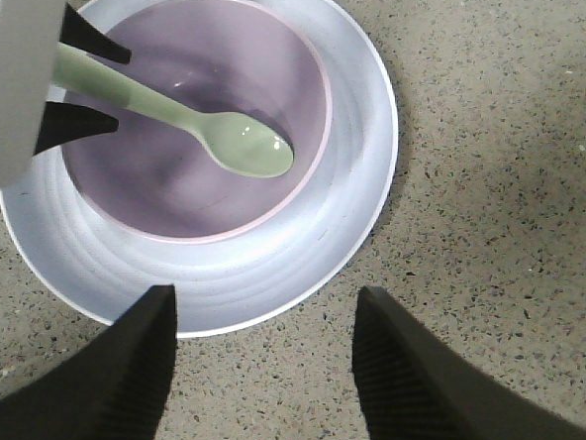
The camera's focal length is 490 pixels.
**Question:** Relative to the claw's center line in the wrist camera, how far up or down is the scoop? Answer in m.
**Answer:** 0.003 meters up

**Question:** Is the gripper to the left of the scoop in the image?
a. Yes
b. No
**Answer:** b

**Question:** how much left or right till im lined up with the plate at (237,281)
Answer in m.
**Answer:** 0.016 meters to the left

**Question:** Determine the axial distance between the fingertips and the plate at (237,281).
a. 0.062 meters
b. 0.113 meters
**Answer:** b

**Question:** Give the along-axis distance from the fingertip plane to the scoop.
a. 0.157 meters
b. 0.080 meters
c. 0.041 meters
**Answer:** a

